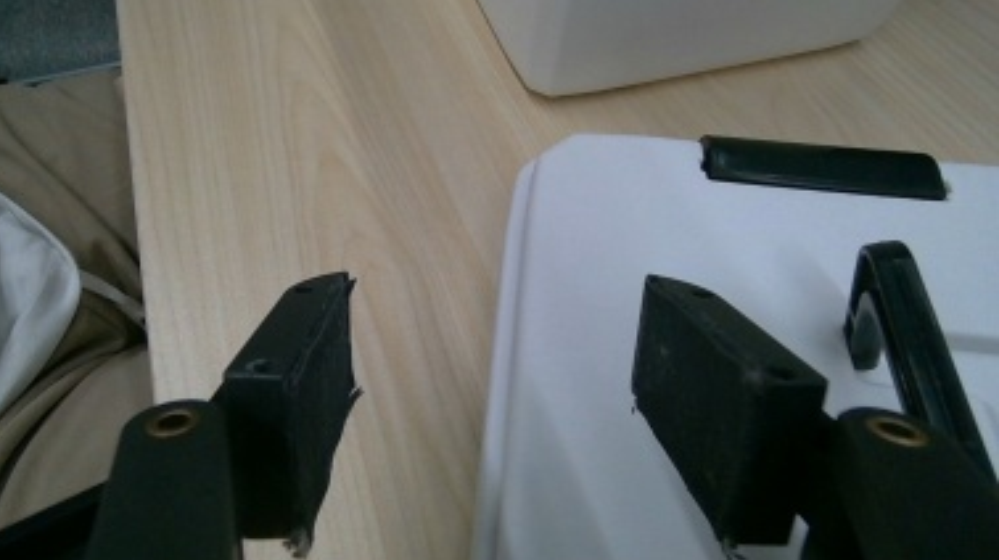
Towing the black latch and the black handle away from the lens together, is the black handle the trailing one? Yes.
Would a depth camera at this viewpoint give the black latch a lesser depth reading than the black handle? No.
Which side of the image centre is crowded by the black handle, left or right? Right.
On the horizontal interval spanning the centers of the lid and the black handle, which end, right or left, is the lid at? Left.
If a pointer landed on the black latch when it was meant for the lid, which direction would correct it, left or right? Left.
Suppose the image is mirrored across its vertical midline. Is the black latch then left or right of centre? Left.
